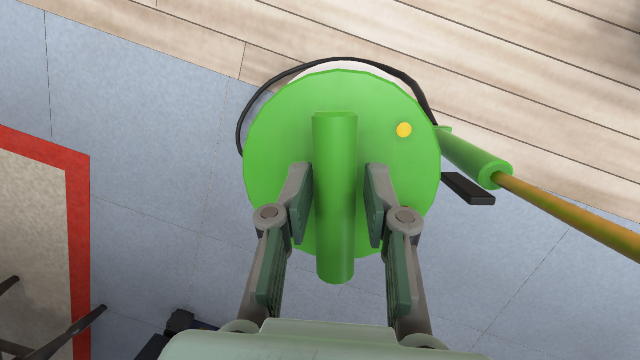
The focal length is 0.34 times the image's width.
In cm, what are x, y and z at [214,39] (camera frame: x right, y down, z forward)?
(-26.2, -34.9, 59.4)

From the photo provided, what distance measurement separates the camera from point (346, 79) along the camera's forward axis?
0.157 meters

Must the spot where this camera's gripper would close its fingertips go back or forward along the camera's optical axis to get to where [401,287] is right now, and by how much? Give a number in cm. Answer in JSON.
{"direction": "back", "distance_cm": 6.2}

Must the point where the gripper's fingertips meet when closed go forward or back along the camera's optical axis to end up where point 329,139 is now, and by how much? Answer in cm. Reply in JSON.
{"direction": "back", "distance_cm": 2.1}

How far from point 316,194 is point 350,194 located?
0.060ft

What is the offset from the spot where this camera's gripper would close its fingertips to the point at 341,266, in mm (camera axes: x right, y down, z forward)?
(2, 42, 2)

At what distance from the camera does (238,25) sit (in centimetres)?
57.8

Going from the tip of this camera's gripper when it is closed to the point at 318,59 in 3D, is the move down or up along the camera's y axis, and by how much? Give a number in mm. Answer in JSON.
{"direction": "up", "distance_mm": 287}

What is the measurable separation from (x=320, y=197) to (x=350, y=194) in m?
0.016

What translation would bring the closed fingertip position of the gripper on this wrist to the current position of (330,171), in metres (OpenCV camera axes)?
(-0.005, -0.012, -0.016)

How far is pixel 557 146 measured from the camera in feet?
1.949

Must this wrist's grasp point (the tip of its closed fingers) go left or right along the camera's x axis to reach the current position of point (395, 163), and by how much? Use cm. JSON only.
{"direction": "right", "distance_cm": 4.4}

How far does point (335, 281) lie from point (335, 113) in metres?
0.095

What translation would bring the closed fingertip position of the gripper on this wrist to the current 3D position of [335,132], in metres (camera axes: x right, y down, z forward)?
(-0.003, -0.030, -0.023)

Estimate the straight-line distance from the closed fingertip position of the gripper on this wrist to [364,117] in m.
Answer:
0.061

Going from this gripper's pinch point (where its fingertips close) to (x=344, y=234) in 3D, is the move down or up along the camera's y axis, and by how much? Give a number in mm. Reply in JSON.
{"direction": "down", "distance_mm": 23}

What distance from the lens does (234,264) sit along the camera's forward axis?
2.663 ft

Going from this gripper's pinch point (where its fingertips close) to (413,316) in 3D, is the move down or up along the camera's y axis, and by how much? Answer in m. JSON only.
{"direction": "down", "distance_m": 0.034}

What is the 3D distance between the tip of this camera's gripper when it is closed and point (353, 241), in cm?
3.0

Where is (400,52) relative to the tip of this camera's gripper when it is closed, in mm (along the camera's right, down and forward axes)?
(180, -308, 428)
